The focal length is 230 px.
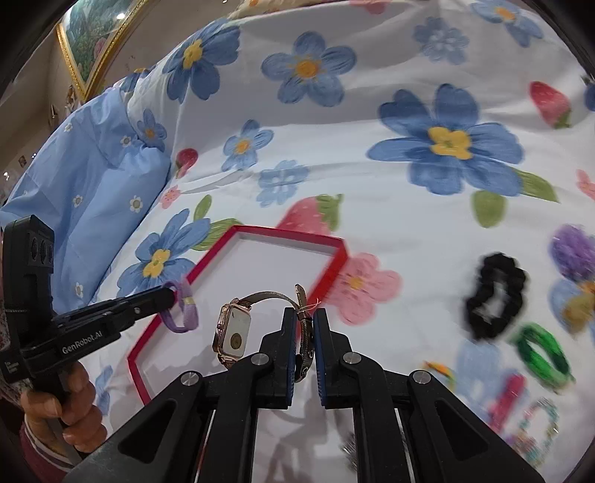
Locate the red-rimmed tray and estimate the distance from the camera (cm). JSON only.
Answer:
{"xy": [337, 262], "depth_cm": 23.4}

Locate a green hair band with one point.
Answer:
(541, 353)

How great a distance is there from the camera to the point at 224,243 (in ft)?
1.197

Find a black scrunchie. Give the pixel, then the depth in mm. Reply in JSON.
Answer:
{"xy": [497, 301], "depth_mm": 143}

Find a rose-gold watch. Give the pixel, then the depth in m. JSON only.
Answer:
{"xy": [232, 334], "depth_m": 0.131}

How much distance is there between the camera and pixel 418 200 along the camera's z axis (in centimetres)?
25.8

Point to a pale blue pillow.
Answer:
(93, 178)

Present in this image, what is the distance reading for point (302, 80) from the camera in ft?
1.148

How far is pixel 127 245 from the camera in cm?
51.3

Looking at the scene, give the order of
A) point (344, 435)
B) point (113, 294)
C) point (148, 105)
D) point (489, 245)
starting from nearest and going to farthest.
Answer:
point (344, 435) < point (489, 245) < point (113, 294) < point (148, 105)

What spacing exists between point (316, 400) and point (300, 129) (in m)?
0.457

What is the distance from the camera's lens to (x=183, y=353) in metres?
0.252

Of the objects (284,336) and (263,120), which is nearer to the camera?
(284,336)

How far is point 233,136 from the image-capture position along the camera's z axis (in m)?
0.492

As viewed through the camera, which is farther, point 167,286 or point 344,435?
point 167,286

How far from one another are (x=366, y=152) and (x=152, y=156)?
2.136ft

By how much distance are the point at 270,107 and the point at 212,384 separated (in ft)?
1.636

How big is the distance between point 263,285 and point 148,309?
0.491 ft

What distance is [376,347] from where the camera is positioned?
179 millimetres

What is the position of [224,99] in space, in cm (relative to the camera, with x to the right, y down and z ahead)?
(-17.9, -36.0, 41.8)

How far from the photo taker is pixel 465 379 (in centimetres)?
12.8

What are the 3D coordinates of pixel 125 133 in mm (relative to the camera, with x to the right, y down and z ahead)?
(-658, -453, 568)
